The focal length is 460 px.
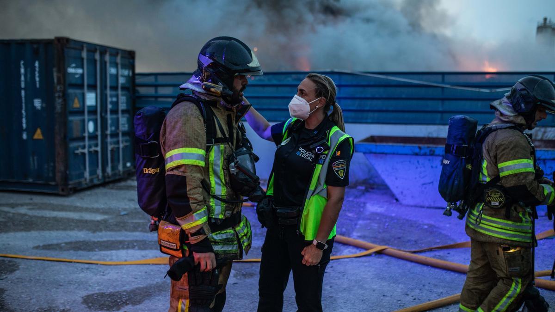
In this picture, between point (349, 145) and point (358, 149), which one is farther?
point (358, 149)

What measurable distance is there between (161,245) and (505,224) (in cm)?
209

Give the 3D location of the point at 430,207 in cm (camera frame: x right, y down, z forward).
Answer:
(217, 74, 655)

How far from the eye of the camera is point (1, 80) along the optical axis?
738 centimetres

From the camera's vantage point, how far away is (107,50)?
8.06 m

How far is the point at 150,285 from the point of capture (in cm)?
402

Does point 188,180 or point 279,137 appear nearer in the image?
point 188,180

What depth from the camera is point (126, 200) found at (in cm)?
713

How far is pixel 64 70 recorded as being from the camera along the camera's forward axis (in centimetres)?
709

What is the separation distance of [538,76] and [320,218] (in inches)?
66.8

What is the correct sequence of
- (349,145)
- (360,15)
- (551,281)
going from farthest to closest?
(360,15)
(551,281)
(349,145)

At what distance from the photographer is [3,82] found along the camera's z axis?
7371 millimetres

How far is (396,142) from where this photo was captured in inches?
302

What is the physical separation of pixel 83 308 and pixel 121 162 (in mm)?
5235

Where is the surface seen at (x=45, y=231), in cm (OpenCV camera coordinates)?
(-278, 91, 552)

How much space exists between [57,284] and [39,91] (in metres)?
4.31

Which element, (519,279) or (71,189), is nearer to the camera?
(519,279)

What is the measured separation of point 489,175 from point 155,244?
361 centimetres

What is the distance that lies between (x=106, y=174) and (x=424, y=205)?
533cm

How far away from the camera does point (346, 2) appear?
13.4 meters

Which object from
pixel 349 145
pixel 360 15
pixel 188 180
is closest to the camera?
pixel 188 180

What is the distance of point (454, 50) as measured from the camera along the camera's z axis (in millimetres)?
12992

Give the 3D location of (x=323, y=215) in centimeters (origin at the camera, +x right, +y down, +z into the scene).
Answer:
(26, 34, 263)
